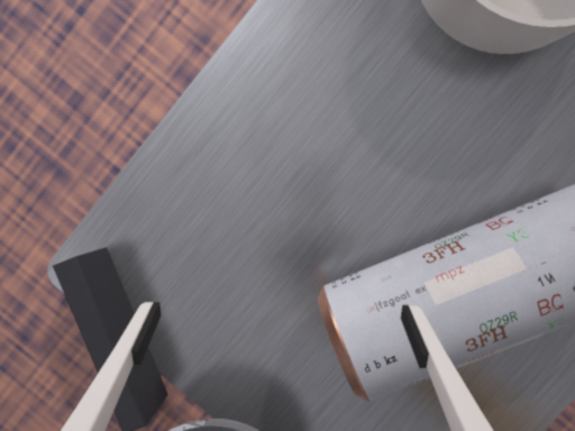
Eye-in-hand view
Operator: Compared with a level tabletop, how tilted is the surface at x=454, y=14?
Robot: ~88°
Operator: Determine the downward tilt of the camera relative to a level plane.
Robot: ~85°
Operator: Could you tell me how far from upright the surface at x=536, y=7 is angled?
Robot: ~90°
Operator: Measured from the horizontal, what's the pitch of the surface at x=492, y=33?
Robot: ~88°
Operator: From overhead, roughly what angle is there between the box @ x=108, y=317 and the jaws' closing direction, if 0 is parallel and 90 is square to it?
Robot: ~67°
